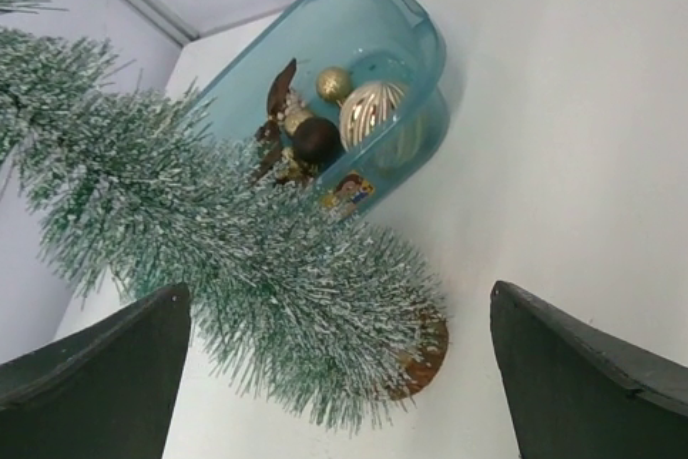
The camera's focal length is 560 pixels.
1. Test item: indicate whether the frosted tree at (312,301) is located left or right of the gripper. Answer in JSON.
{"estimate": "left"}
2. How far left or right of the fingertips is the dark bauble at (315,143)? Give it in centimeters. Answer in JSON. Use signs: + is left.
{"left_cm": 2.5}
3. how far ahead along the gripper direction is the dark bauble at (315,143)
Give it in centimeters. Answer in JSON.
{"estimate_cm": 32.4}
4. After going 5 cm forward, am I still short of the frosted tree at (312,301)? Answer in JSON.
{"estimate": true}
